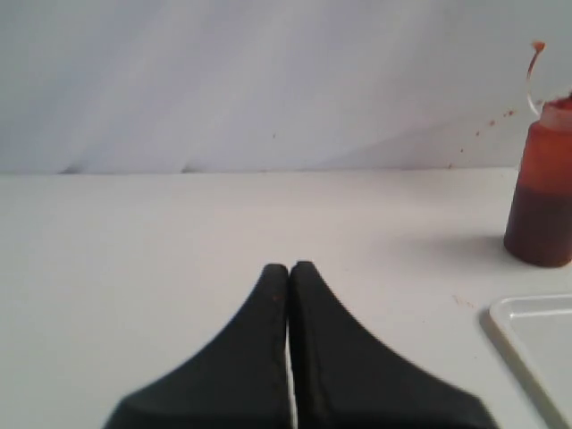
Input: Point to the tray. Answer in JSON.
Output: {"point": [536, 339]}
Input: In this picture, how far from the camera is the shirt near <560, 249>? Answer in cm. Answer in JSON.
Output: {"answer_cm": null}
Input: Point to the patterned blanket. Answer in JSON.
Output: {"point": null}
